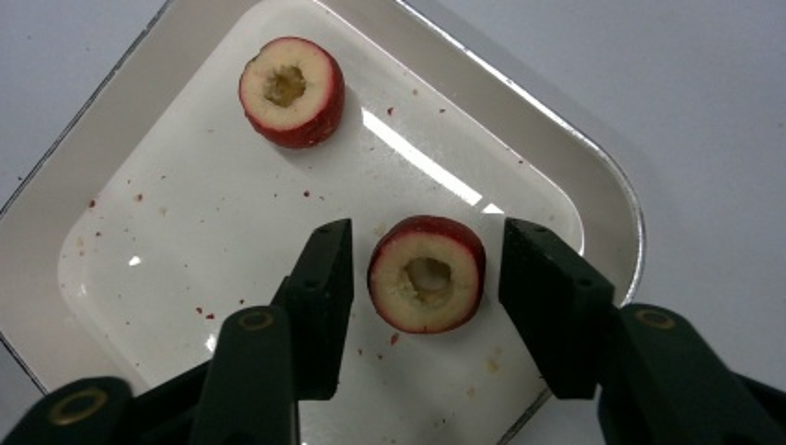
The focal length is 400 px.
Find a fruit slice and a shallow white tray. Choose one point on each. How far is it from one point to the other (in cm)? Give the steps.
Fruit slice: pixel (290, 89), depth ~ 11.3 cm
Shallow white tray: pixel (162, 217), depth ~ 13.2 cm
Offset across the image ~ 5.9 cm
Depth offset = 13.2 - 11.3 = 1.9 cm
Distance = sqrt(offset across the image**2 + depth offset**2) = sqrt(5.9**2 + 1.9**2) = 6.2 cm
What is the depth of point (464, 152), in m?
0.12
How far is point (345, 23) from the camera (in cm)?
12.7
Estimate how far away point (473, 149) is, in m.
0.12
